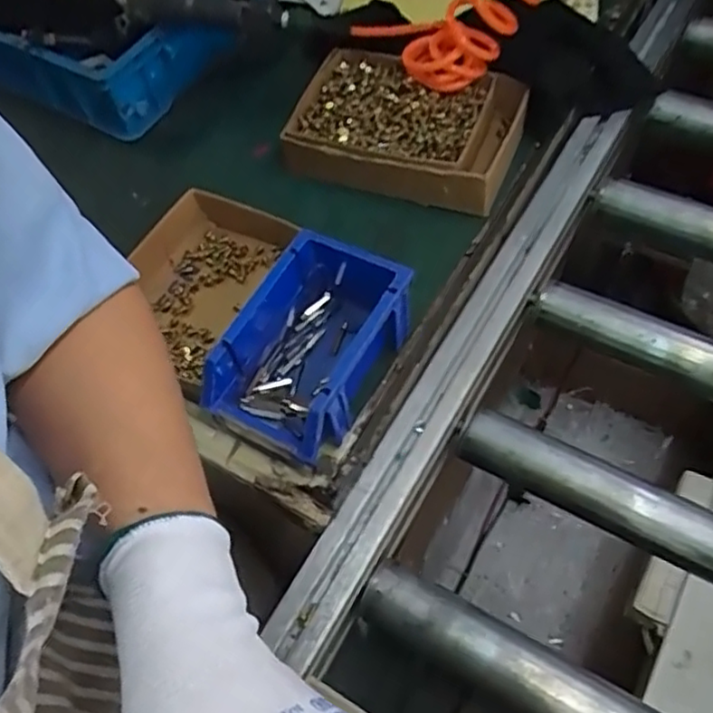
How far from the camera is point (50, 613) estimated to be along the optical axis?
19.4 centimetres

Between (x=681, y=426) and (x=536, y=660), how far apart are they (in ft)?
2.763

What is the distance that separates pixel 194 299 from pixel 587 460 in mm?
363

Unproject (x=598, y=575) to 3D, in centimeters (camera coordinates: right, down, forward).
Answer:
(40.8, 36.9, 113.5)

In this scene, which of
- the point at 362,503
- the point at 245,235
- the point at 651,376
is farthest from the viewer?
the point at 651,376

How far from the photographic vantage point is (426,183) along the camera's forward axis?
625 millimetres

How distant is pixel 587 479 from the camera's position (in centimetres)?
52.4

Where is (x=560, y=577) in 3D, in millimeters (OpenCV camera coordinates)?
(352, 382, 1162)

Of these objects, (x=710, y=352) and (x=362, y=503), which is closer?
(x=362, y=503)

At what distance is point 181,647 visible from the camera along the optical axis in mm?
221

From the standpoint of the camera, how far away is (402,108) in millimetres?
653

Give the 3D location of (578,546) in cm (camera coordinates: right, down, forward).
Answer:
(37.6, 32.1, 113.8)

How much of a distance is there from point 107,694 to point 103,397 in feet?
0.428

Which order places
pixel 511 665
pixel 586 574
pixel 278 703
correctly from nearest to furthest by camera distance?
pixel 278 703 < pixel 511 665 < pixel 586 574

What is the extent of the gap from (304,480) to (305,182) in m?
0.340

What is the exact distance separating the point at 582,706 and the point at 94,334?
0.383 m

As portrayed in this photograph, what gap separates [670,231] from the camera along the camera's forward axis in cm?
69.7

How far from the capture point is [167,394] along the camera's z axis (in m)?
0.315

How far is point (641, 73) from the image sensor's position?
2.441 ft

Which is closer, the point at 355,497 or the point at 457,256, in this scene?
the point at 355,497

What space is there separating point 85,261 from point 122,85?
1.573 feet

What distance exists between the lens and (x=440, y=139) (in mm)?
638

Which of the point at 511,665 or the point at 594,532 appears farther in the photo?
the point at 594,532
